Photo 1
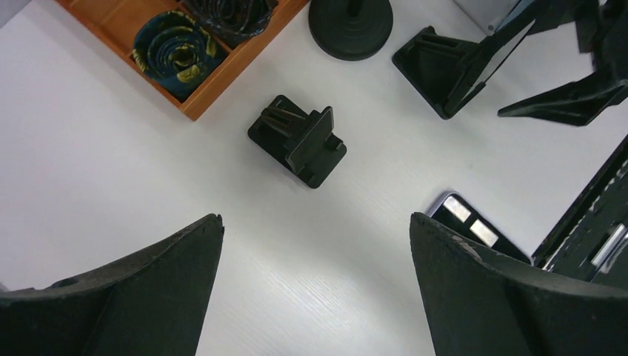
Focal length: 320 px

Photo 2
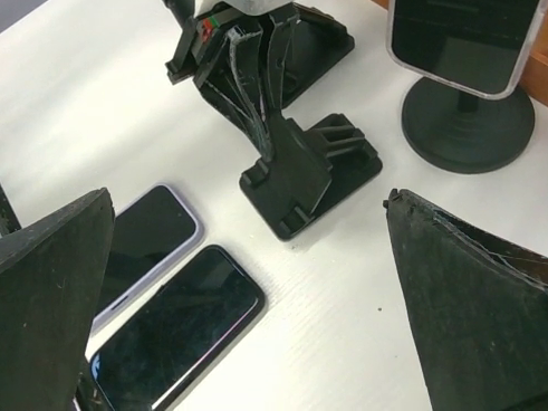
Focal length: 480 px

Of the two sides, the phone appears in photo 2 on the left.
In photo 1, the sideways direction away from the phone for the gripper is left.
